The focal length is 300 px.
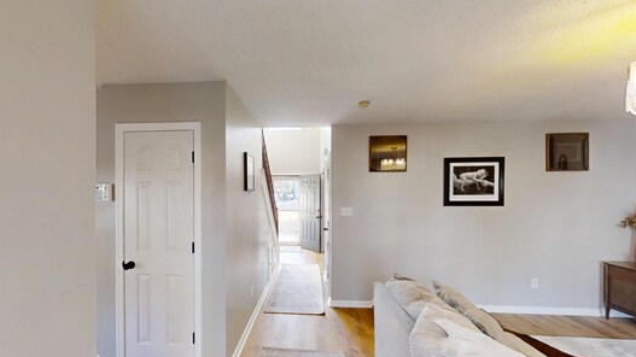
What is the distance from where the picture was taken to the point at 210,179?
2.25 meters

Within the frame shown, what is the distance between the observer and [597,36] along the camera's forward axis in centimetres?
194

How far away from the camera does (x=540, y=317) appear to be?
3673 mm

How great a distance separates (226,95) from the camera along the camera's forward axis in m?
2.30

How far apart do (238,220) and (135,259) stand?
0.88 m

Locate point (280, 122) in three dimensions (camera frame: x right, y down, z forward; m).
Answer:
(-0.49, -0.69, 3.69)

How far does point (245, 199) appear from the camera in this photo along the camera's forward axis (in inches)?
116

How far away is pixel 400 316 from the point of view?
62.2 inches

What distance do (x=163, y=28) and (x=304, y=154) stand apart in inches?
235

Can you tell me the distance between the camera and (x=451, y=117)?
370 cm

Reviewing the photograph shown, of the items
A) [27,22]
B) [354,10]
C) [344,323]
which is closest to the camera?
[27,22]

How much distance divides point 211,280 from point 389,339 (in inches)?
52.4

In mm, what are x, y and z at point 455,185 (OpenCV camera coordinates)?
(1697, 97, 3917)

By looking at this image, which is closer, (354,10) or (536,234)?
(354,10)

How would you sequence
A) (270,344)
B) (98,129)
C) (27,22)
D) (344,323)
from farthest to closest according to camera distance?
(344,323)
(270,344)
(98,129)
(27,22)

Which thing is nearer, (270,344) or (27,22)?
(27,22)

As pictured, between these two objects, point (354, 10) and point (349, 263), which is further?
point (349, 263)

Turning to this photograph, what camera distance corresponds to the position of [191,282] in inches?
87.2

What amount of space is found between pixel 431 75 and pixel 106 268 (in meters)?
2.97

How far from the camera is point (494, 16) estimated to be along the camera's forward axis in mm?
1658

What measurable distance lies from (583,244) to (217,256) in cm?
424

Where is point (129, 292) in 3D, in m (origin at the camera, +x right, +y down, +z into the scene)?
(-1.51, 0.91, 2.20)

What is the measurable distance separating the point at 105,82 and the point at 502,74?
10.1 ft
